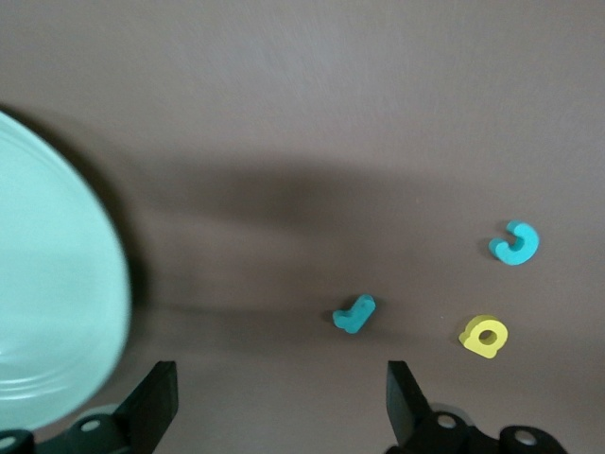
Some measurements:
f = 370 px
gap fingertips the green plate near 47,303 (centimeters): 14.6
